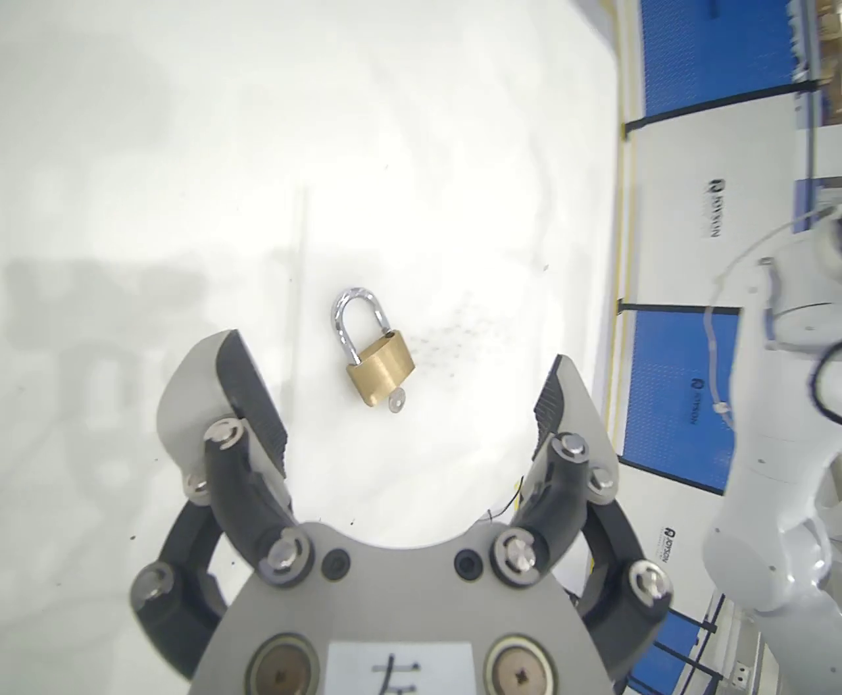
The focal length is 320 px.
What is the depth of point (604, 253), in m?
0.513
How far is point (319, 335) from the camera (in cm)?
19.3
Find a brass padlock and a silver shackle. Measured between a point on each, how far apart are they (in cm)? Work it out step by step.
Brass padlock: pixel (378, 372), depth ≈ 20.8 cm
Silver shackle: pixel (358, 293), depth ≈ 20.2 cm
Difference in the image plane ≈ 5.3 cm
Depth difference = 20.8 - 20.2 = 0.6 cm
Straight-line distance = sqrt(difference in the image plane^2 + depth difference^2) = sqrt(5.3^2 + 0.6^2) = 5.3 cm
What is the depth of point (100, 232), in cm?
12.1
